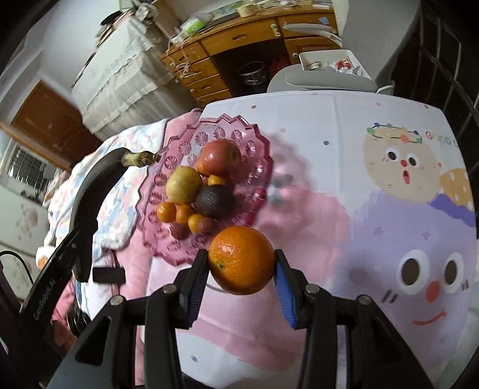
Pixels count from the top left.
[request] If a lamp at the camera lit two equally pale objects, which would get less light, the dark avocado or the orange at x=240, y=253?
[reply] the dark avocado
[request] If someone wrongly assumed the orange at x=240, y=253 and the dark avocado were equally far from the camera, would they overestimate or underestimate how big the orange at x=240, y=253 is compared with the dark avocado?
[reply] overestimate
